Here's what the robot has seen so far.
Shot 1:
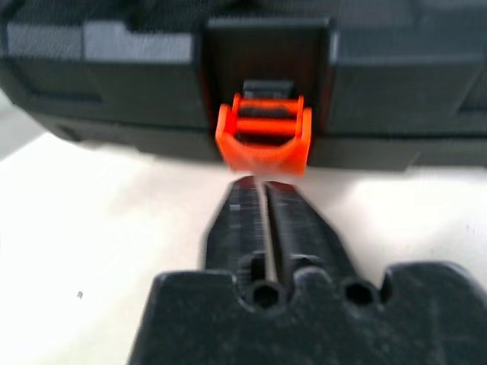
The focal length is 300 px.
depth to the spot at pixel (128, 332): 10.0 cm.
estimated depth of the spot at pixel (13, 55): 9.6 cm.
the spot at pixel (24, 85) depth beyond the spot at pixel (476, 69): 3.4 cm.
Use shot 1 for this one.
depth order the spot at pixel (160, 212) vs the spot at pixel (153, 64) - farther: The spot at pixel (160, 212).
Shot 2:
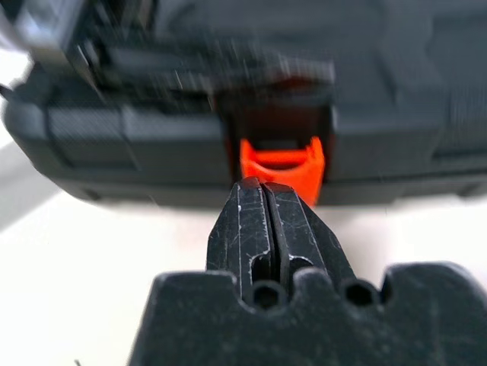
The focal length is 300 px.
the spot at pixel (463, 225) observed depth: 13.4 cm.
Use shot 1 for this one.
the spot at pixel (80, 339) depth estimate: 10.0 cm.
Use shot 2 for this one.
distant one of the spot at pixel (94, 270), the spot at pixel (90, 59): The spot at pixel (94, 270).
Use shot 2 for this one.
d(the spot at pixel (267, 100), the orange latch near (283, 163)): 2.8 cm.
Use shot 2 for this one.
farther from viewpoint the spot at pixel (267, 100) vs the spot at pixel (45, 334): The spot at pixel (45, 334).
